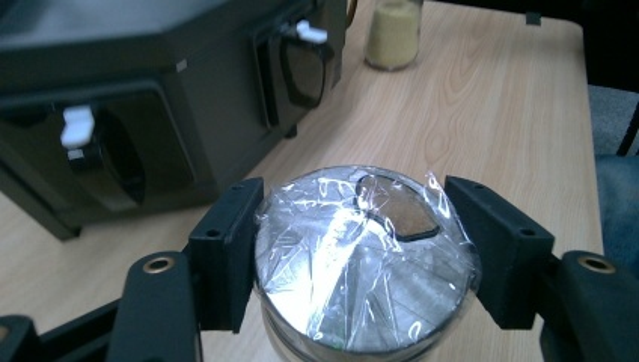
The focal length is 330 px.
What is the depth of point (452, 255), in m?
0.079
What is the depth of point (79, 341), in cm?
6.1
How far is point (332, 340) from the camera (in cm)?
6.6
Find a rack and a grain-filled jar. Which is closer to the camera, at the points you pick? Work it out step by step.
Rack: at (151, 97), depth ≈ 19.9 cm
Grain-filled jar: at (392, 30), depth ≈ 43.6 cm
Depths: 19.9 < 43.6
Closer to the camera: rack
